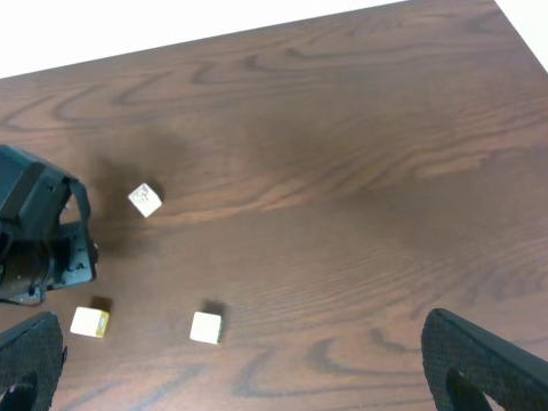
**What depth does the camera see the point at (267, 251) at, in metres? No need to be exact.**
approx. 0.50 m

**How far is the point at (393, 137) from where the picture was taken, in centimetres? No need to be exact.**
approx. 58 cm

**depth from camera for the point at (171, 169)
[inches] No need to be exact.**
approx. 21 in

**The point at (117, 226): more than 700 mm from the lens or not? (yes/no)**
no

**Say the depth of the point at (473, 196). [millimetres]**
approx. 541 mm

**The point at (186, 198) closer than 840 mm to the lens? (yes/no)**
yes

